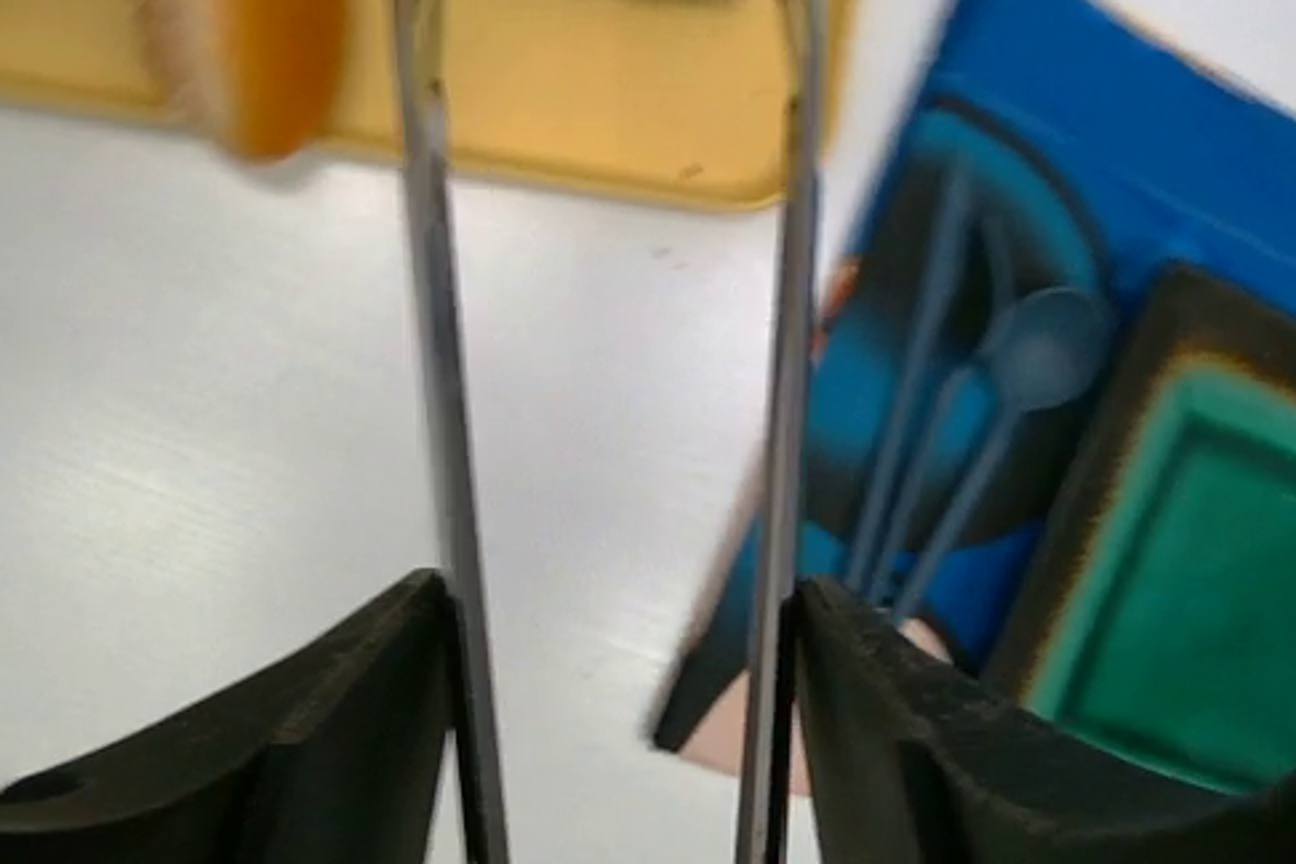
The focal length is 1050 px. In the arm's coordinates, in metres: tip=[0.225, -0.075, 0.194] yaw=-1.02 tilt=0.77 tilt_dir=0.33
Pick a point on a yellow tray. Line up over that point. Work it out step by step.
Yellow tray: pixel (590, 81)
Going straight down, the gripper lands at: (520, 452)
Gap right in the picture ≈ 0.023 m
Gap up in the picture ≈ 0.112 m
Picture right, in the arm's axes = (cos(yaw), sin(yaw)) = (cos(-1.02), sin(-1.02)) = (0.523, -0.852)
Picture up, in the arm's axes = (-sin(yaw), cos(yaw)) = (0.852, 0.523)
Move = gap right · picture right + gap up · picture up = 0.023 · (0.523, -0.852) + 0.112 · (0.852, 0.523) = (0.107, 0.039) m
Target = tip + move = (0.225, -0.075) + (0.107, 0.039) = (0.332, -0.036) m
Distance to move = √(0.107² + 0.039²) = 0.114 m
Lined up already (within 0.02 m)? 0.114 ≥ 0.02, so no
